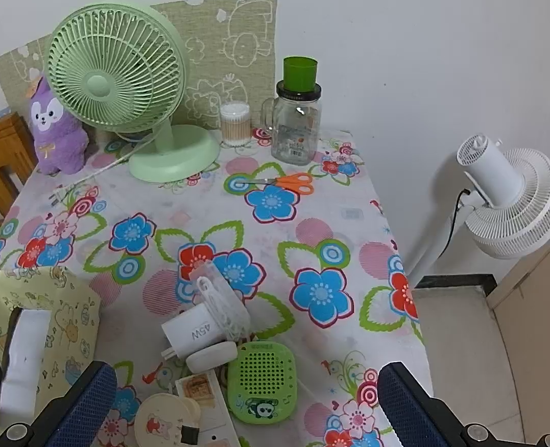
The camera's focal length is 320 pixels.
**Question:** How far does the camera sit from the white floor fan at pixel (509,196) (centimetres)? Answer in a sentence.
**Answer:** I'd say 55.3cm.

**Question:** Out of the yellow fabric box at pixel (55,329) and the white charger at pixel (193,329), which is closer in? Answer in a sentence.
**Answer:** The closer one is the yellow fabric box.

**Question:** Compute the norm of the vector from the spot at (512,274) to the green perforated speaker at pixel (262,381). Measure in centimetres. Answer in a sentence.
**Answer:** My estimate is 128.1cm.

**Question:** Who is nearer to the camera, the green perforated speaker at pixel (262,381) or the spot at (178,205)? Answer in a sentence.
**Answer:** The green perforated speaker at pixel (262,381) is closer to the camera.

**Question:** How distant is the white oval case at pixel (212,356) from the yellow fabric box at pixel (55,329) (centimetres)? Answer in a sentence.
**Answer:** That's roughly 16.0cm.

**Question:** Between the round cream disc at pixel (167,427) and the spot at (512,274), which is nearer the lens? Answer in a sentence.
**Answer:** The round cream disc at pixel (167,427) is nearer the lens.

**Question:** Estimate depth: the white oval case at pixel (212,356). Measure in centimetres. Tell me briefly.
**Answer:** 28.4cm from the camera.

